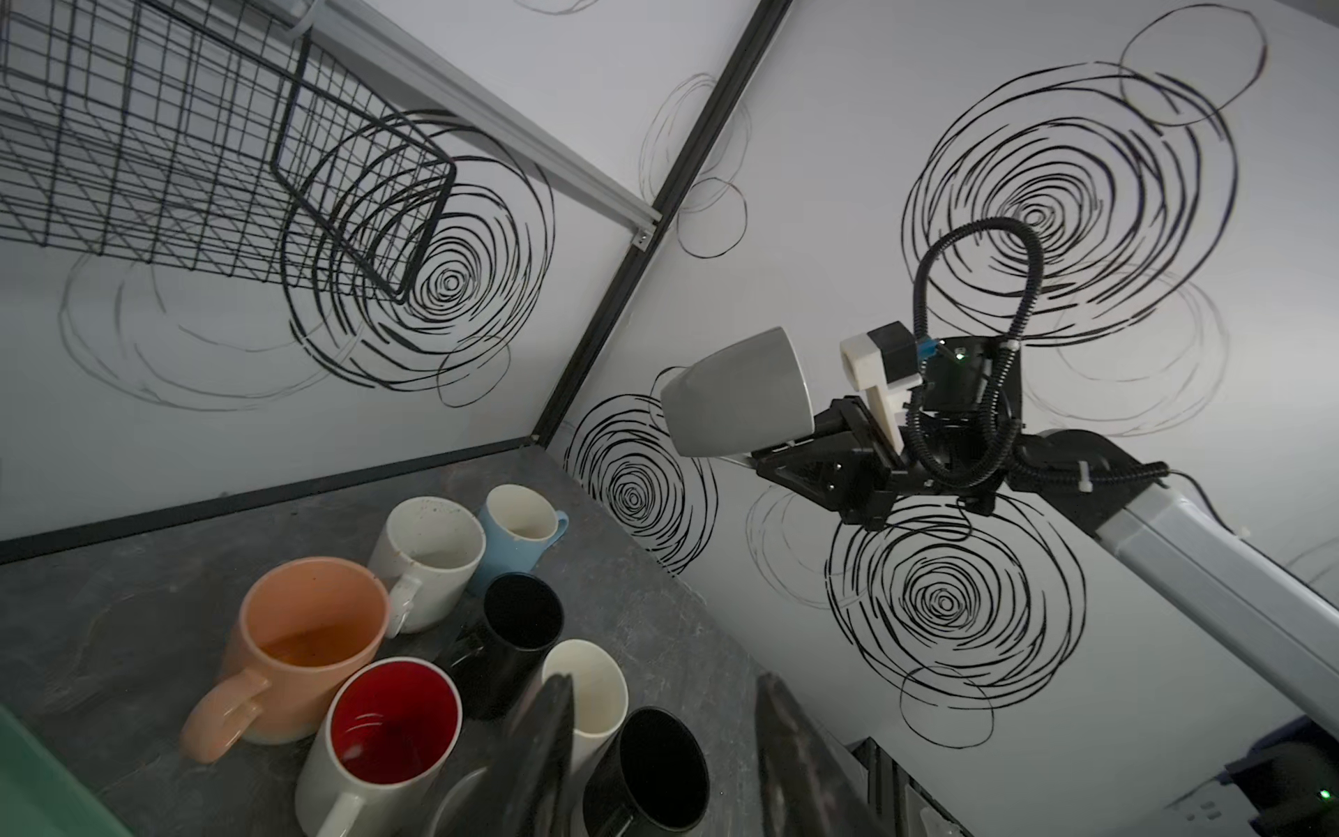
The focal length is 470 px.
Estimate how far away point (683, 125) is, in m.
0.698
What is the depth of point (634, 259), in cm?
78.4
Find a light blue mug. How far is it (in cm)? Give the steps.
Location: (504, 515)
Edge pixels: (478, 515), (533, 566)
Apparent size = sqrt((533 - 478)^2 + (566 - 515)^2) = 75 px
True size ≈ 7.7 cm
Distance = focal length * true size / apparent size = 470 * 7.7 / 75 = 48.3 cm
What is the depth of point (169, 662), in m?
0.337
